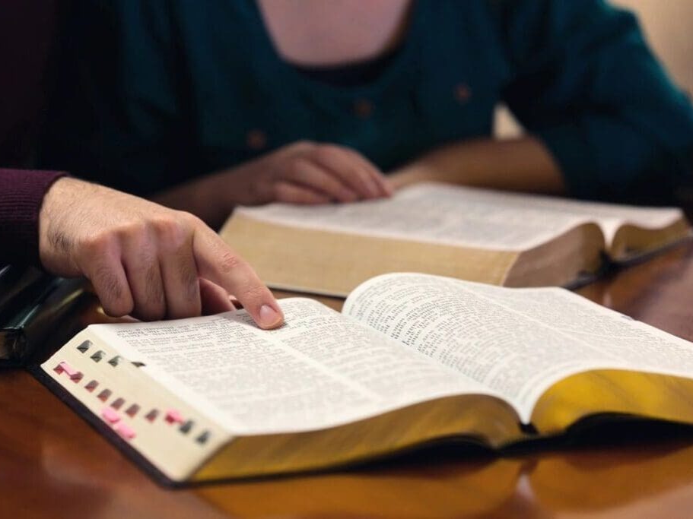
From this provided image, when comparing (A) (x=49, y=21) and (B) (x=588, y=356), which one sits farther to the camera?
(A) (x=49, y=21)

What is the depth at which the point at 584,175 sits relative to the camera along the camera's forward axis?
1381mm

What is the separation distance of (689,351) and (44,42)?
0.93 meters

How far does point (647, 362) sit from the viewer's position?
1.96 ft

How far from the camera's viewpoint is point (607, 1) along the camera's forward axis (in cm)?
152

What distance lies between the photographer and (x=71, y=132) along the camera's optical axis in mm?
1297

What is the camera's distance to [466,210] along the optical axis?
3.40ft

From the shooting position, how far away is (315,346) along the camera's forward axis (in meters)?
0.61

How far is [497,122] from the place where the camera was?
2479 mm

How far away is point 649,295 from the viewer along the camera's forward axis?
0.89 meters

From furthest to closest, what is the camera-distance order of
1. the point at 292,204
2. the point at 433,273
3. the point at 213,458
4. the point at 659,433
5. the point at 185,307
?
the point at 292,204 → the point at 433,273 → the point at 185,307 → the point at 659,433 → the point at 213,458

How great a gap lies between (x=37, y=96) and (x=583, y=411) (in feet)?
3.09

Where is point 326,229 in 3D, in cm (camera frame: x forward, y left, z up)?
(94, 2, 3)

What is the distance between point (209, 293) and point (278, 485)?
265 millimetres

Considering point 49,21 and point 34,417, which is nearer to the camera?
point 34,417

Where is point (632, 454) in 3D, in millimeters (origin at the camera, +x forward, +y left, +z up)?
(546, -163, -112)

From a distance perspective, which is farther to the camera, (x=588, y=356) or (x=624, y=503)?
(x=588, y=356)

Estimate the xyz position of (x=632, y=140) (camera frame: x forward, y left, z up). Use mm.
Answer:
(1402, -420, 175)

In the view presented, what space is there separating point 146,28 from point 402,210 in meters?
0.47

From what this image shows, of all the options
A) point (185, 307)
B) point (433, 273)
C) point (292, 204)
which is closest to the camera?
point (185, 307)

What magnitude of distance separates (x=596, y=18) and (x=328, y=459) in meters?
1.13

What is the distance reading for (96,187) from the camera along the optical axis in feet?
2.45

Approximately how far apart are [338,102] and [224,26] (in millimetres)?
184
